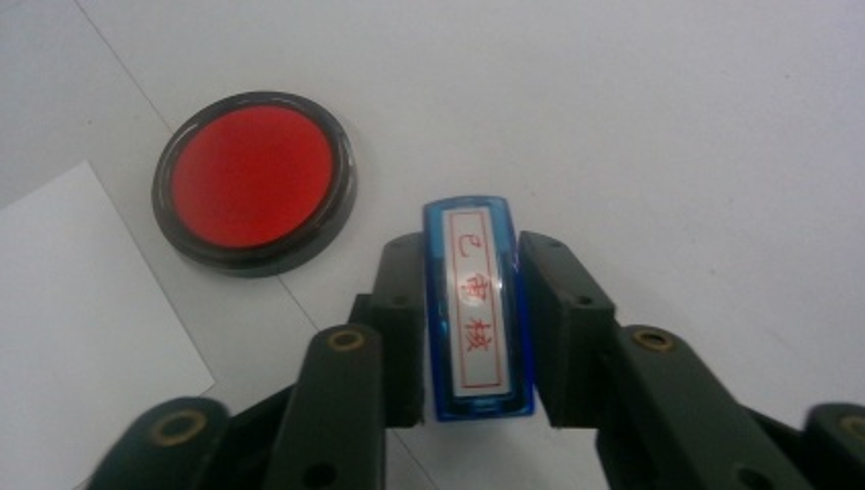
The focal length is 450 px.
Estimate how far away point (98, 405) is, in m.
0.136
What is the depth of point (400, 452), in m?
0.129
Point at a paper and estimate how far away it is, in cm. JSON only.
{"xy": [100, 360], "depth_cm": 14.1}
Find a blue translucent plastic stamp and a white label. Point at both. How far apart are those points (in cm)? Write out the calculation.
Blue translucent plastic stamp: at (476, 303), depth ≈ 9.0 cm
White label: at (478, 339), depth ≈ 8.8 cm
Gap across the image ≈ 0.7 cm
Depth gap = 9.0 - 8.8 = 0.2 cm
Distance = √(gap across the image² + depth gap²) = √(0.7² + 0.2²) = 0.7 cm
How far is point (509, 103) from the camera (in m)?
0.174
